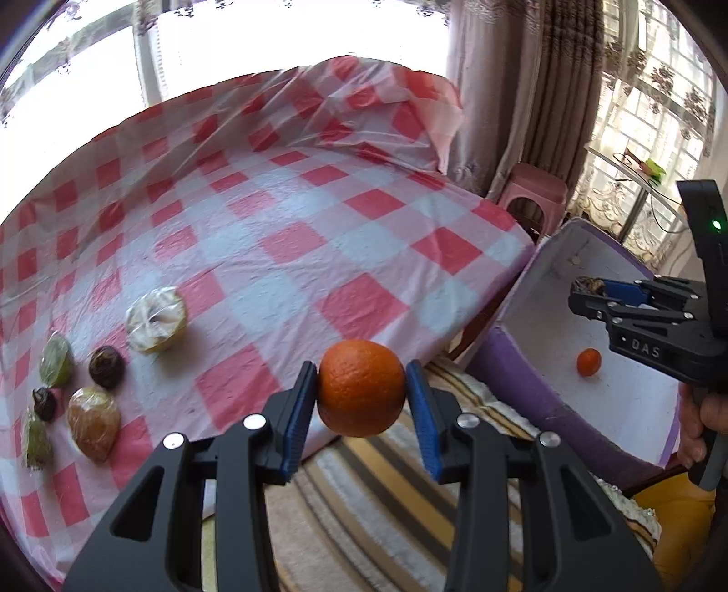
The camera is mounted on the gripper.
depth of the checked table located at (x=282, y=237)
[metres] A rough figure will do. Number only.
0.28
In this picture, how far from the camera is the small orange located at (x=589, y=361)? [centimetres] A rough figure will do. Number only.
27
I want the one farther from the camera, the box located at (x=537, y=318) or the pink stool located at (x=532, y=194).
pink stool
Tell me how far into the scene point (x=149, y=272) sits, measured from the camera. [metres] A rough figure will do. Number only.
0.25
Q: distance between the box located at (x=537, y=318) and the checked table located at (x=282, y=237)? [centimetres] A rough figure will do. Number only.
35
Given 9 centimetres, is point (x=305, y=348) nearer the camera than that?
no
